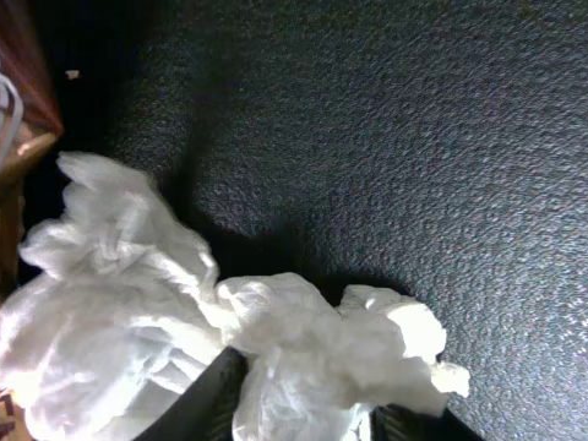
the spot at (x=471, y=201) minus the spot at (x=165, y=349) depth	-2.1 cm
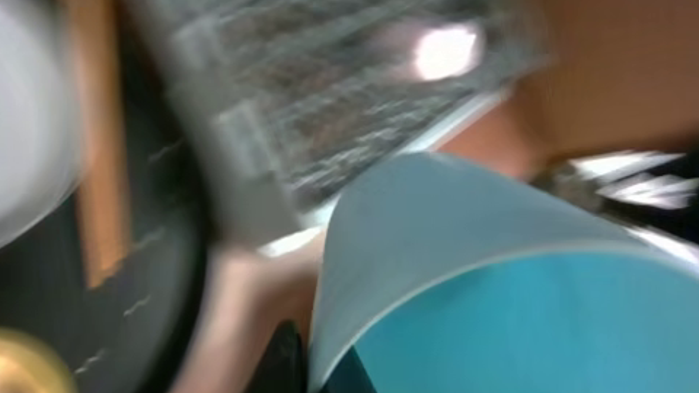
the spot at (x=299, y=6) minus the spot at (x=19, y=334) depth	19.2 cm
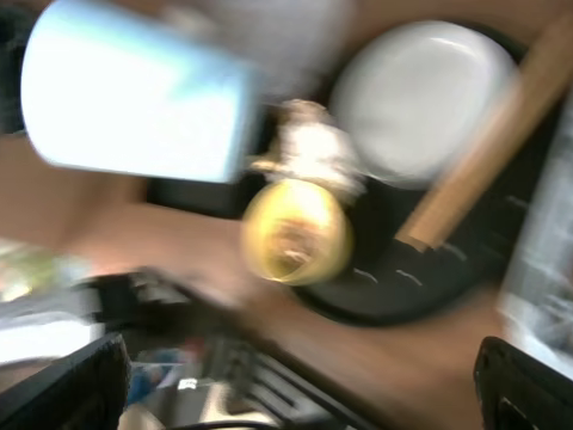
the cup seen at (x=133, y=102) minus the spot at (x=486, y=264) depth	-18.3 cm
